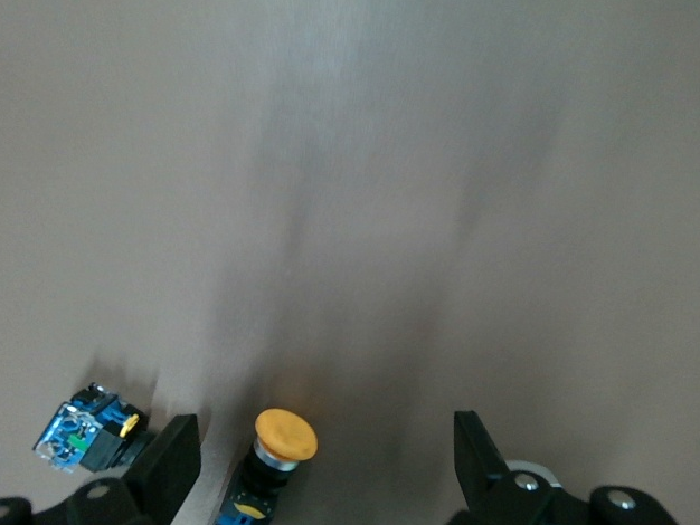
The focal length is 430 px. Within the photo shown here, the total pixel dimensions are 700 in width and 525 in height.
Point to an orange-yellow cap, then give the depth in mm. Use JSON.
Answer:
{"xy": [277, 450], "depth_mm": 231}

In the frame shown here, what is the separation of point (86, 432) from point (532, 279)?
263 mm

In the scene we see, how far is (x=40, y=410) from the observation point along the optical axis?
25.8cm

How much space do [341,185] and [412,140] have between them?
0.047 meters

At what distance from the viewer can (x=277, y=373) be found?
0.259 metres

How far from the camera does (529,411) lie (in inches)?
10.64

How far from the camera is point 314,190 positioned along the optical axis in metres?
0.242

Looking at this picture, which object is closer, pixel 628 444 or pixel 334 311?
pixel 334 311

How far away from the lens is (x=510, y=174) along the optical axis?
0.803 feet

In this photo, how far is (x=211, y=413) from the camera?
10.31 inches

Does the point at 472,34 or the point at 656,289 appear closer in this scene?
the point at 472,34

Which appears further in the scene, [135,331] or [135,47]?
[135,331]

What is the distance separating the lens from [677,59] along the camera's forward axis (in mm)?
237

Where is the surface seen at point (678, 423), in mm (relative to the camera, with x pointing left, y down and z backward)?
(-213, 105, -276)

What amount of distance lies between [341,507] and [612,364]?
0.637 feet

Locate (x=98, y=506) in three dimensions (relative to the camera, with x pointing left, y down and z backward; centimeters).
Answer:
(5.7, 5.6, -9.9)

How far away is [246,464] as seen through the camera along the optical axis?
0.797ft

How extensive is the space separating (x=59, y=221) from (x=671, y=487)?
41.6 centimetres
